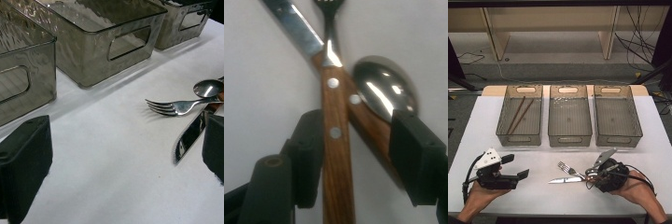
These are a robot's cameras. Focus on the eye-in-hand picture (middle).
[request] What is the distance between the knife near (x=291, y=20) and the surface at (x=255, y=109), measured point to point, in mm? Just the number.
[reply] 63
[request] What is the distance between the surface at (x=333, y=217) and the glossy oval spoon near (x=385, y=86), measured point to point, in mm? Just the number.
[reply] 80
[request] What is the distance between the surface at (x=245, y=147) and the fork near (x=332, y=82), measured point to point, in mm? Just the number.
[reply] 66
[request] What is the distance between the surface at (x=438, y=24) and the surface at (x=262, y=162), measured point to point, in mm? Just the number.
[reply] 143
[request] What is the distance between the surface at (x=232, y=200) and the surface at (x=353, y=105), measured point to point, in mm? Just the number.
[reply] 80
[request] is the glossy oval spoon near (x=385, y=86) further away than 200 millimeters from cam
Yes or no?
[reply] no
